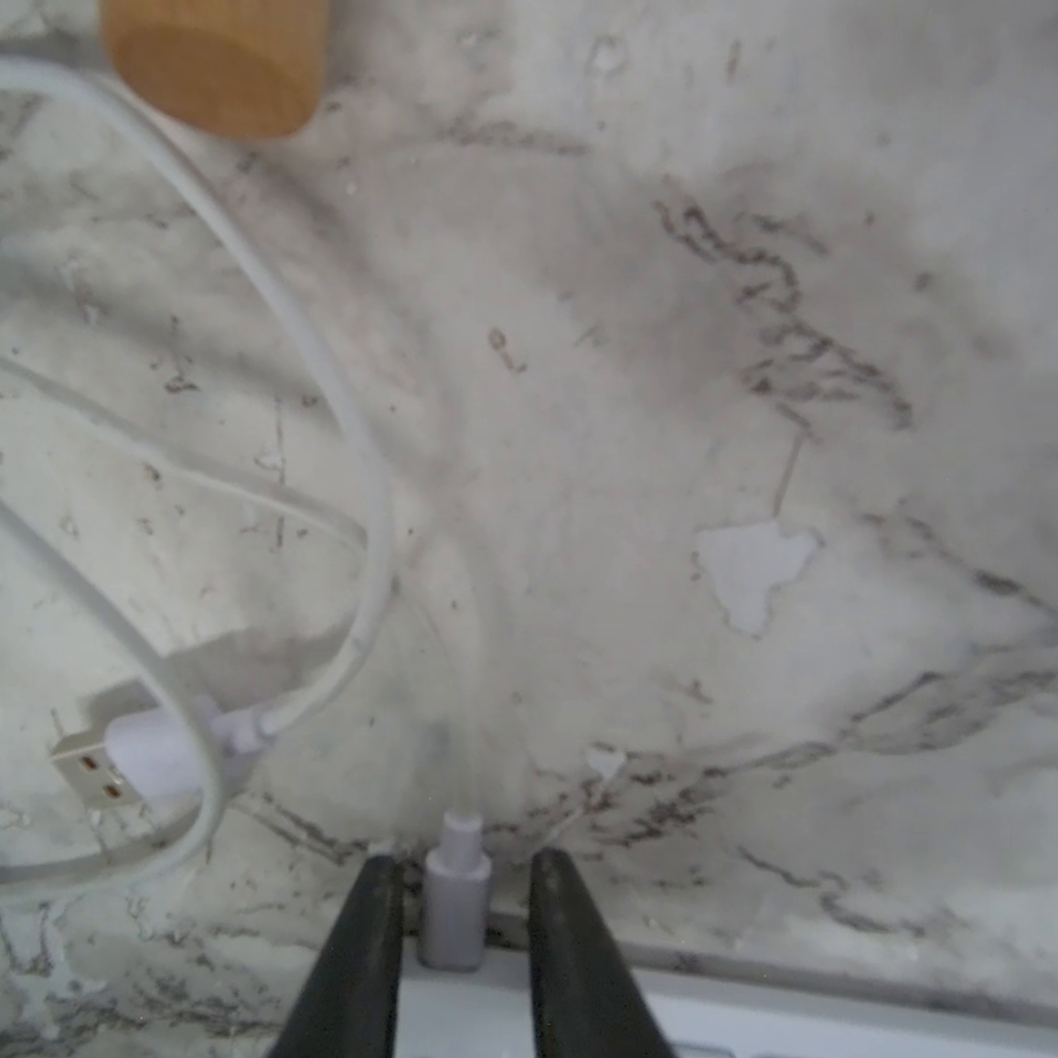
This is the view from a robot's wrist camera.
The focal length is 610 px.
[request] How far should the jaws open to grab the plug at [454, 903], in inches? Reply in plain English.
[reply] Side to side, the width of the plug at [454, 903] is about 0.4 inches.
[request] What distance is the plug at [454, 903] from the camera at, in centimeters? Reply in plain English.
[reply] The plug at [454, 903] lies at roughly 9.4 centimeters from the camera.
